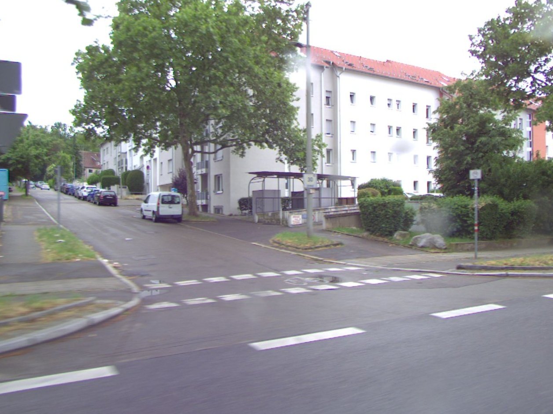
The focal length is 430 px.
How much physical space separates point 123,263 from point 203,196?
92.2 feet

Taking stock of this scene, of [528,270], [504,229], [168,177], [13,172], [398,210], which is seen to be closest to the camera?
[528,270]

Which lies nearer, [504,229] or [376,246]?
[376,246]

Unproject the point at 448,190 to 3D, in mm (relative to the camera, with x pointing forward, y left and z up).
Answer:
(24055, -9420, 865)

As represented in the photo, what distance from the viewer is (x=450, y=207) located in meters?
19.2

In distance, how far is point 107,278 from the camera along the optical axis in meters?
9.74

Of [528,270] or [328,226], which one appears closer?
[528,270]

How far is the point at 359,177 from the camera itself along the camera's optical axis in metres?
42.7

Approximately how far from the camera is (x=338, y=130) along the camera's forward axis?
4123 centimetres

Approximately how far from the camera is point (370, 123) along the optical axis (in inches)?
1722

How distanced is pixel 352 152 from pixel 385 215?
24.2 m

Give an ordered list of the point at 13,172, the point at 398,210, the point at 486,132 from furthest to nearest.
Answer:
the point at 13,172 → the point at 486,132 → the point at 398,210

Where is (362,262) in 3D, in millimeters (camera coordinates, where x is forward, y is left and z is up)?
(13062, -2558, -1595)

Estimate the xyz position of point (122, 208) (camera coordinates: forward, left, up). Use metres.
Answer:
(33.66, 12.05, -0.14)

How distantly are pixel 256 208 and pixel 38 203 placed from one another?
22084 millimetres

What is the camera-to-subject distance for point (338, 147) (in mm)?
41182

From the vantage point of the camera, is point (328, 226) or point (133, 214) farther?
point (133, 214)

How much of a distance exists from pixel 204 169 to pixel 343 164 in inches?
520

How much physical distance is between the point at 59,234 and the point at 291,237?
8.83 metres

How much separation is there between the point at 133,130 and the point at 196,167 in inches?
494

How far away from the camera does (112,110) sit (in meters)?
24.2

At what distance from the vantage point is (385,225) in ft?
62.5

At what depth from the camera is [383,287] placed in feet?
28.6
